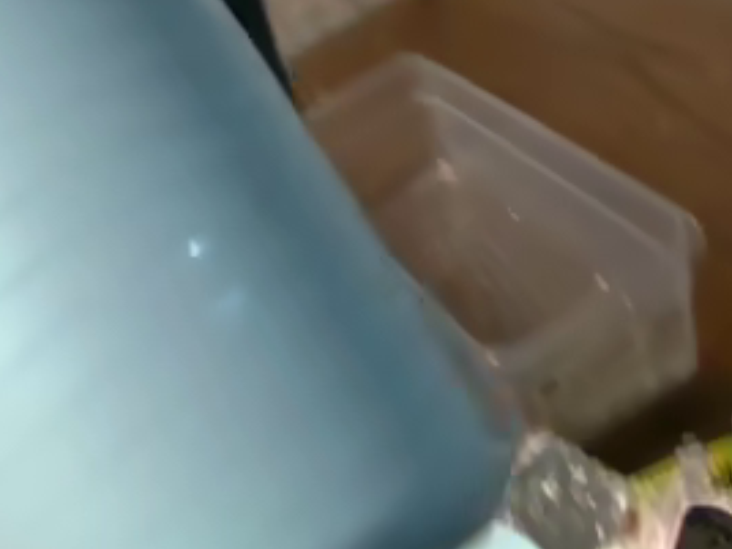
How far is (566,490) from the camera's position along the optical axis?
451 mm

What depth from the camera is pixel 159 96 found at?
0.307 feet

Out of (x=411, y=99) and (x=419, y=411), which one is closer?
(x=419, y=411)

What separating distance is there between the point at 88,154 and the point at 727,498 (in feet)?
1.352

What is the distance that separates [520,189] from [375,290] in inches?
21.78

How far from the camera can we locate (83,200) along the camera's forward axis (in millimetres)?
86

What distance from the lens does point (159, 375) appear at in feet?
0.281

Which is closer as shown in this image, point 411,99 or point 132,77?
point 132,77

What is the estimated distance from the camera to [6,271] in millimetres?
83

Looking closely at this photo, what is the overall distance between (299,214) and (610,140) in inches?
24.87

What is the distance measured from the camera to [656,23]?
0.790 m

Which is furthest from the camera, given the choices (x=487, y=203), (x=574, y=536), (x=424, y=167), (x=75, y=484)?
(x=424, y=167)

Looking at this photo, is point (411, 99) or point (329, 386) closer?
point (329, 386)

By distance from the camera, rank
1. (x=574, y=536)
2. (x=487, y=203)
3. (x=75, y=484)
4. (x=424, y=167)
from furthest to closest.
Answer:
(x=424, y=167) > (x=487, y=203) > (x=574, y=536) > (x=75, y=484)

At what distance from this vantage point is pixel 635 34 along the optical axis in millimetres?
788

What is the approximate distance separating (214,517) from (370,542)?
0.63 inches

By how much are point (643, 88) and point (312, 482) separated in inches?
27.41

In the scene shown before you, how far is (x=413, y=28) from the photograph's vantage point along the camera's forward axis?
94.8 cm

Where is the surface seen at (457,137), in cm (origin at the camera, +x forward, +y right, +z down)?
(69.7, 6.7, -10.5)

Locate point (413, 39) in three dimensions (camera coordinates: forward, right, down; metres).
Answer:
(0.932, 0.046, -0.244)

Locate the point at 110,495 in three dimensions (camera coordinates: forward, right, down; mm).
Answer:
(82, -24, 21)

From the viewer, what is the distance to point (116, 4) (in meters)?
0.094
